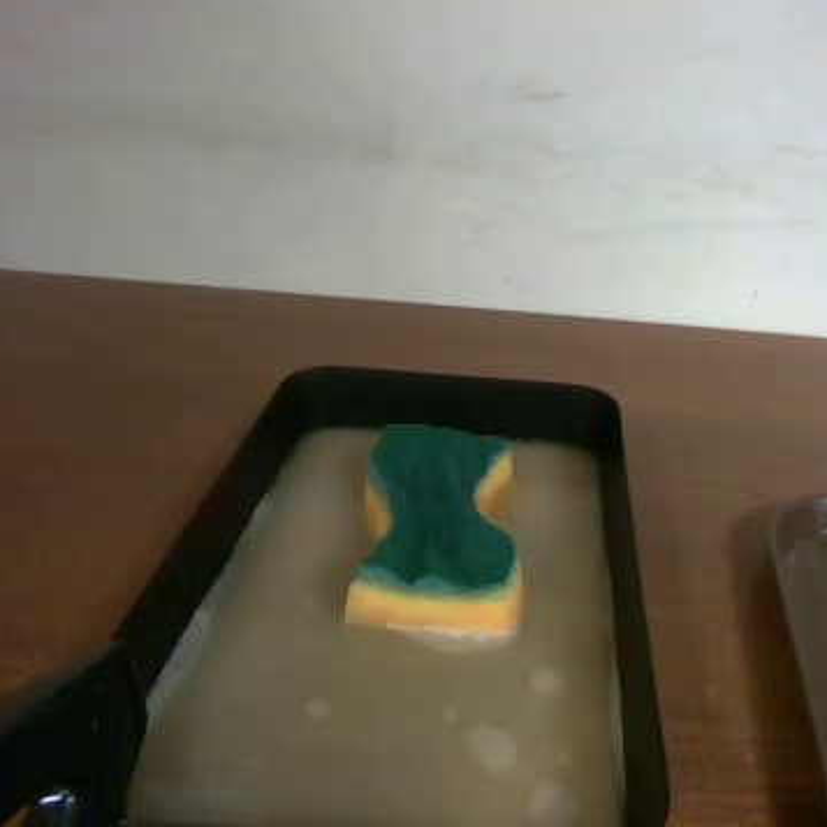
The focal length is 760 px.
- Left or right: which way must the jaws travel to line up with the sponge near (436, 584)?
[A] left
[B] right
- A
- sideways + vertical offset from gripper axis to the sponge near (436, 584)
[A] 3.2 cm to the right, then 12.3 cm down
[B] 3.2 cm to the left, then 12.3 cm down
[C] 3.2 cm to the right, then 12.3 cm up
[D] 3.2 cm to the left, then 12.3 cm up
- B
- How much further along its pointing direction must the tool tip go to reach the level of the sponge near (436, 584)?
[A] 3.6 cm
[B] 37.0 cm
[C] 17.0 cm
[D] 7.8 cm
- C
